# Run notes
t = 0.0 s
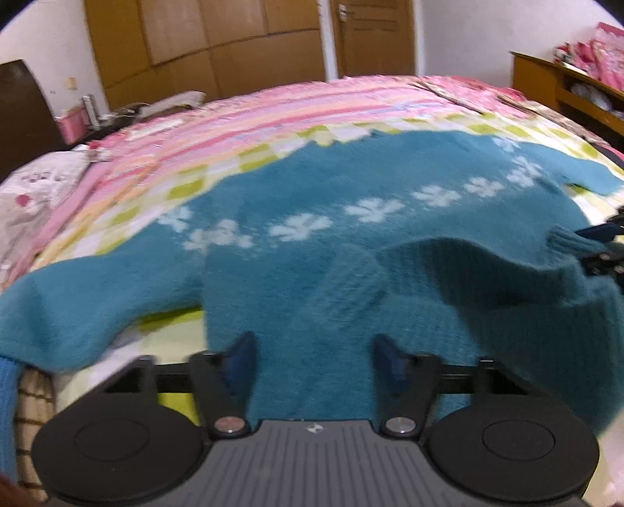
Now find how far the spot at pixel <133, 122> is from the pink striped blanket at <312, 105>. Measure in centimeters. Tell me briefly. Approximately 95.5 centimetres.
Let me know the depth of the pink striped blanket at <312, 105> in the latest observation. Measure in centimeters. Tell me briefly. Its depth is about 67.3 centimetres.
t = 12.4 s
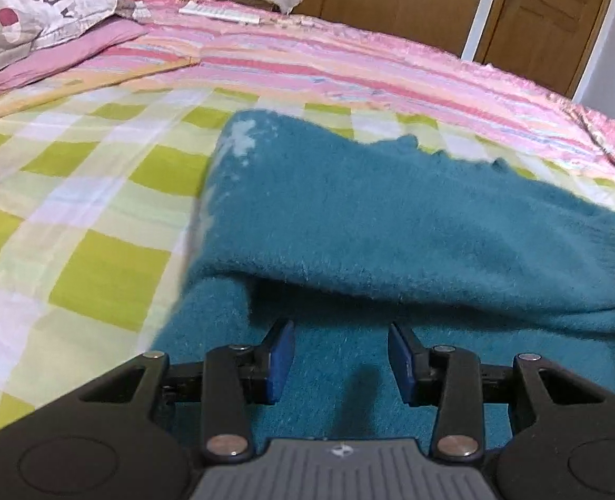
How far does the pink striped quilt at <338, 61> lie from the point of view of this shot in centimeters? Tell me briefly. About 64.3 centimetres.
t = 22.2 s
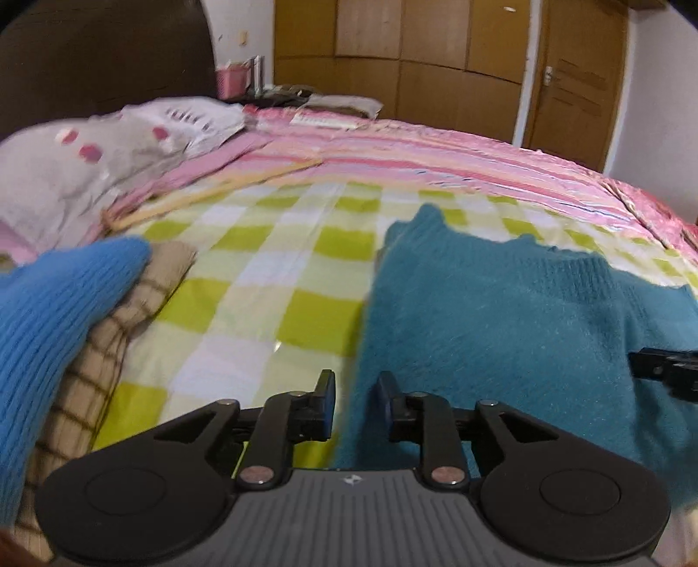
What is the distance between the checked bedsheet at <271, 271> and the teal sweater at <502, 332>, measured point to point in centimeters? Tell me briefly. It's about 19.2 centimetres.
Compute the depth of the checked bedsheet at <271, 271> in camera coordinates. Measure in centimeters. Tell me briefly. Somewhere near 27.6 centimetres.
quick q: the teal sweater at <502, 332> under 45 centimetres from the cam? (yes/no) Yes.
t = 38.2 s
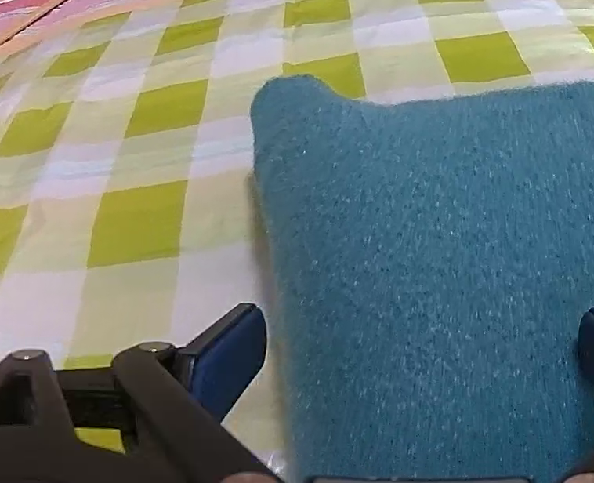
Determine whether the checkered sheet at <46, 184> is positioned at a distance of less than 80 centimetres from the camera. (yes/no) Yes.
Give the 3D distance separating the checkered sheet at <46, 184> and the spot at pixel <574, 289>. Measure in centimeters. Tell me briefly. 32.3 centimetres
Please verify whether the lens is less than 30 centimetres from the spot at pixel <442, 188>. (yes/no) Yes.
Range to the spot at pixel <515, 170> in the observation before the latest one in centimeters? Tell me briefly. Its depth is about 66.2 centimetres.
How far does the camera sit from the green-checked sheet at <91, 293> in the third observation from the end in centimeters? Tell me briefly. Its depth is about 18.1 centimetres.
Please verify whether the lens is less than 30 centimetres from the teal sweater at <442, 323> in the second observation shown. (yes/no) Yes.
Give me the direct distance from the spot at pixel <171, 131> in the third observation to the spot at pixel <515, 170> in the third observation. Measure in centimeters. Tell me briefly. About 74.8 centimetres apart.
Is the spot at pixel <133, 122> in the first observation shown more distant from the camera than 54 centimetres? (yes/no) Yes.
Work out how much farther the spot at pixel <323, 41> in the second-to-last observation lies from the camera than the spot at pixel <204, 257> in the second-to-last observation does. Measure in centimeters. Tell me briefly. The spot at pixel <323, 41> in the second-to-last observation sits 129.6 centimetres further back.
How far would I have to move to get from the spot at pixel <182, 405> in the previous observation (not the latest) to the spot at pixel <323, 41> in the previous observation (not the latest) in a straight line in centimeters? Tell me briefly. Somewhere around 225.1 centimetres.
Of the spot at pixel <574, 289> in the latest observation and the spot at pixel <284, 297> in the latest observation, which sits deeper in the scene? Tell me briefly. That would be the spot at pixel <284, 297> in the latest observation.
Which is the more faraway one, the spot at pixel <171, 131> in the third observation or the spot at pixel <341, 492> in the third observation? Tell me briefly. The farther one is the spot at pixel <171, 131> in the third observation.
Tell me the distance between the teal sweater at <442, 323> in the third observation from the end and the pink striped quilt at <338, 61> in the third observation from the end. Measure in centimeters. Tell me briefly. I'd say 58.4 centimetres.
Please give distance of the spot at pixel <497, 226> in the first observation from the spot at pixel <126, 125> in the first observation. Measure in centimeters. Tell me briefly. They're about 144.1 centimetres apart.
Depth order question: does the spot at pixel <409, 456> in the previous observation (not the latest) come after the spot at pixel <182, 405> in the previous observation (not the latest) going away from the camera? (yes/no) No.
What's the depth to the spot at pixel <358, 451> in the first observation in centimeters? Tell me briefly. It's 5.2 centimetres away.
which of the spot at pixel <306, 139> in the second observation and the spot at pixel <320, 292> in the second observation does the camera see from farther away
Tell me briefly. The spot at pixel <306, 139> in the second observation is the farther one.
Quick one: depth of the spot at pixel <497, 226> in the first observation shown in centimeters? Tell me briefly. That's 23.0 centimetres.
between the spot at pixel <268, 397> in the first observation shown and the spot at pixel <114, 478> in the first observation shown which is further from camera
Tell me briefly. The spot at pixel <268, 397> in the first observation shown is more distant.
